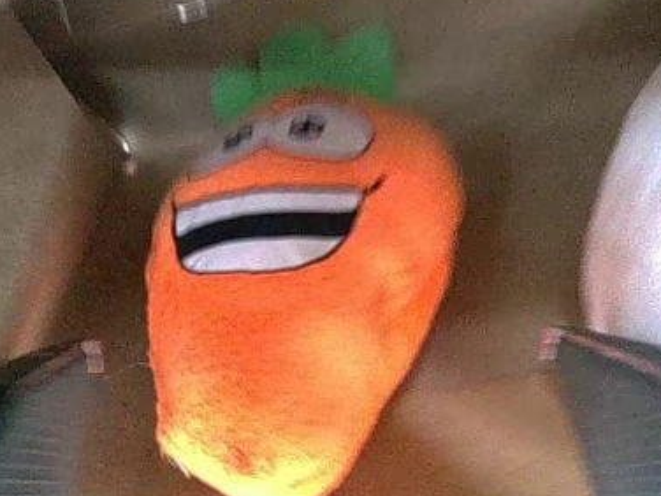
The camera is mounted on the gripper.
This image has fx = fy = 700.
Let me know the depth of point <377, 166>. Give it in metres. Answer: Roughly 0.148 m from the viewpoint.
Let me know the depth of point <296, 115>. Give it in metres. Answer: Roughly 0.166 m from the viewpoint.
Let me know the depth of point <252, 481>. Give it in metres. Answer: Roughly 0.116 m from the viewpoint.
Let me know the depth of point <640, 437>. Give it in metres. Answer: Roughly 0.085 m from the viewpoint.
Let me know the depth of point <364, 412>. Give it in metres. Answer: Roughly 0.125 m from the viewpoint.
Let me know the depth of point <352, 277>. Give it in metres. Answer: Roughly 0.131 m from the viewpoint.
